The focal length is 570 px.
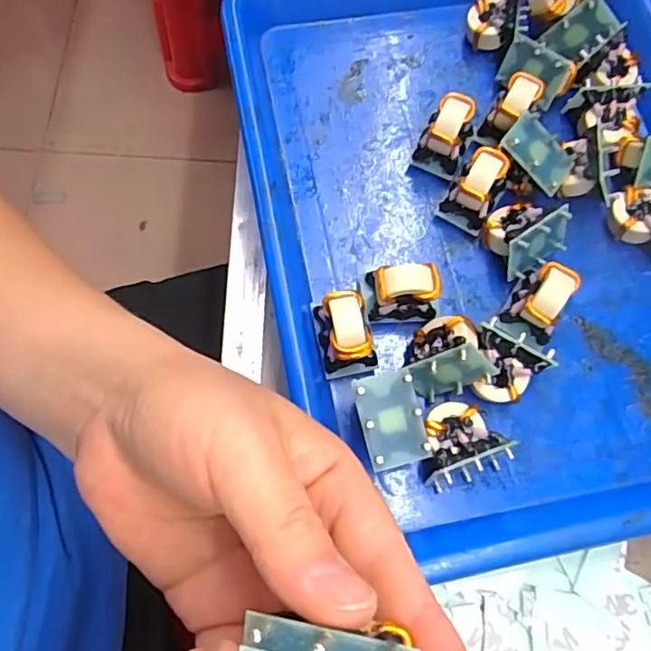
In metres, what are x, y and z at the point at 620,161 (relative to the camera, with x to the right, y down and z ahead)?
(0.160, -0.089, 0.307)

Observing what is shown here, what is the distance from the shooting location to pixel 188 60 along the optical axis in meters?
1.12

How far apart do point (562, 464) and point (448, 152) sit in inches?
6.59

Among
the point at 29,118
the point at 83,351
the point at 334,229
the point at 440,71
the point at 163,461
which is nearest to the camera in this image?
the point at 163,461

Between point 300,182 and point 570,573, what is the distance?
232 mm

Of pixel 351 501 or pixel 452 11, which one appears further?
pixel 452 11

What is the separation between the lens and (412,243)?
0.30m

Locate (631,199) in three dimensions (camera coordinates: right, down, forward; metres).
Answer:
(0.161, -0.066, 0.297)

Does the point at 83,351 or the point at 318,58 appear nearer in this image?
the point at 83,351

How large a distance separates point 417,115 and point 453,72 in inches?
1.51

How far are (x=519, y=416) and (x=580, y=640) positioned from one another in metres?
0.10

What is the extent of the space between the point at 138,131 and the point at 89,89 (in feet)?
0.41

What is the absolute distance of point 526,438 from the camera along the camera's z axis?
10.63 inches

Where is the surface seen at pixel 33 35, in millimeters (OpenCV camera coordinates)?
(-709, -704, 1375)

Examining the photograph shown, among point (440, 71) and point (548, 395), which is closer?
point (548, 395)

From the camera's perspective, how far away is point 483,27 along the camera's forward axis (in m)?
0.33

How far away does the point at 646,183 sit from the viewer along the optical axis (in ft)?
0.97

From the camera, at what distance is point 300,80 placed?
33.4cm

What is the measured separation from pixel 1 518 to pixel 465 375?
217mm

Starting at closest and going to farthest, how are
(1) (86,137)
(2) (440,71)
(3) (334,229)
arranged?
(3) (334,229) → (2) (440,71) → (1) (86,137)

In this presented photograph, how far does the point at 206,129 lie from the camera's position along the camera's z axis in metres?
1.15

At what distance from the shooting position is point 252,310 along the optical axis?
0.30m

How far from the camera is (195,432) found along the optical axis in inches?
5.86
